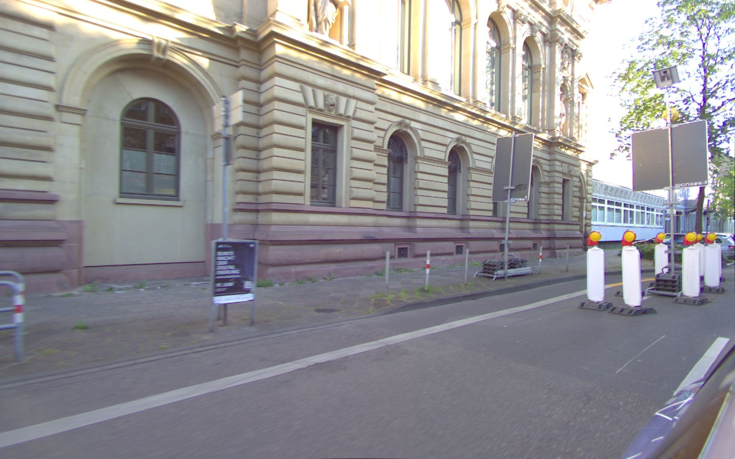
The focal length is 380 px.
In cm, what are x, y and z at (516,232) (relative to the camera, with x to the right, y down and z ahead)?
(671, 33, 1660)

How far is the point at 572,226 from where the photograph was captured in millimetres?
20224

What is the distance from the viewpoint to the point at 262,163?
9327 millimetres

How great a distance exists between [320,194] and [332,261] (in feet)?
10.7

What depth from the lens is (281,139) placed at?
29.6 feet

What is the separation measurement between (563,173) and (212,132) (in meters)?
17.4

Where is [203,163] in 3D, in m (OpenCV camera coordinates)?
(-3.92, -1.48, 9.38)

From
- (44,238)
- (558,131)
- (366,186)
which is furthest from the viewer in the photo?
(558,131)

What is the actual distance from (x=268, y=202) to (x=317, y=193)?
1674 millimetres

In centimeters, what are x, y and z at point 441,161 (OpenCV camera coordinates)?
(279, -218, 1347)

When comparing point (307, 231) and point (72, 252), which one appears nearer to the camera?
point (72, 252)

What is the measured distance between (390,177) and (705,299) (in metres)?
8.43

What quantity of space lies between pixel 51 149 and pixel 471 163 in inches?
500

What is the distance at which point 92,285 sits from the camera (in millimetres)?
7332

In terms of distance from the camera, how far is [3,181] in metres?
6.67

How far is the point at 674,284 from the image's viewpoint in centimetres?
920

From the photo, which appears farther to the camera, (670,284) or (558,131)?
(558,131)

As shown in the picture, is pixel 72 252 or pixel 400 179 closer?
pixel 72 252

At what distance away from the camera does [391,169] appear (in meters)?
13.5

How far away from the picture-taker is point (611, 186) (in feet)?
91.2

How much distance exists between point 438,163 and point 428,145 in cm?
81

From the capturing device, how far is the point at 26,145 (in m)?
6.83

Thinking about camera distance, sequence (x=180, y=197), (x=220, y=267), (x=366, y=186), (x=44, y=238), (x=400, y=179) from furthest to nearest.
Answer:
(x=400, y=179)
(x=366, y=186)
(x=180, y=197)
(x=44, y=238)
(x=220, y=267)
